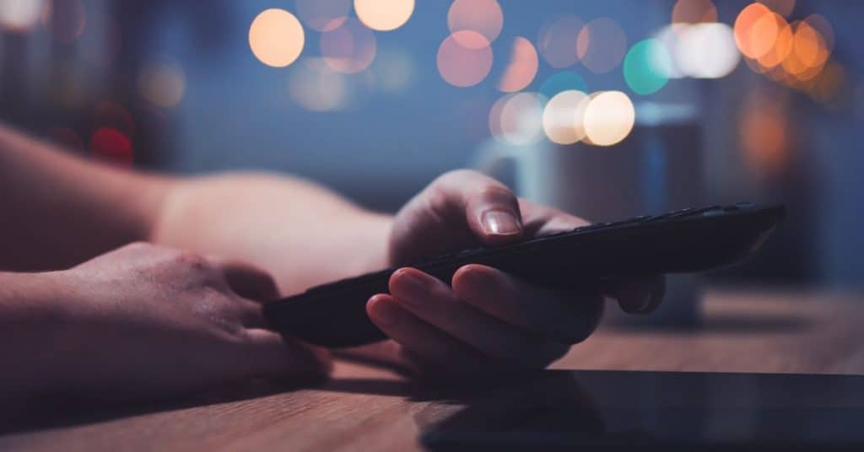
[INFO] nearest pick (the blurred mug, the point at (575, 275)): point at (575, 275)
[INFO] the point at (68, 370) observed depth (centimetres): 40
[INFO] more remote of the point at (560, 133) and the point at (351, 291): point at (560, 133)
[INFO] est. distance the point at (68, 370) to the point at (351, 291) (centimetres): 9
